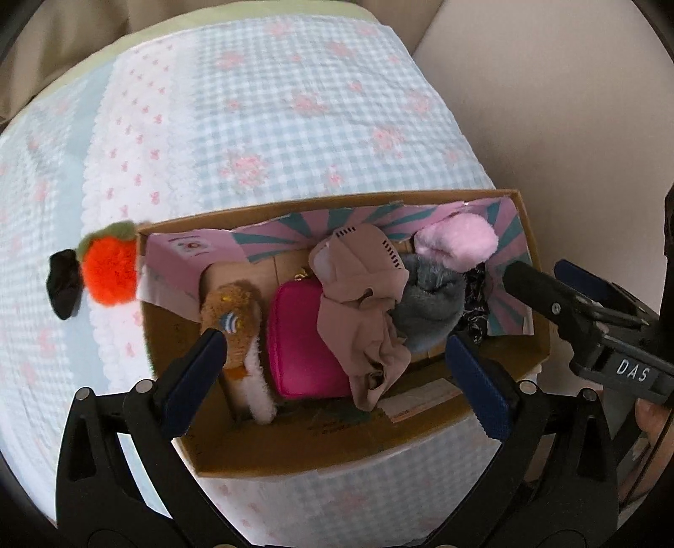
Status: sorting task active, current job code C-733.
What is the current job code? C-733
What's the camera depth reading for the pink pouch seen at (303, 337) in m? Close to 0.199 metres.
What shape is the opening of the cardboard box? The opening of the box is roughly rectangular.
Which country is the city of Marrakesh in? Marrakesh is in Morocco.
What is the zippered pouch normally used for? Holding small items
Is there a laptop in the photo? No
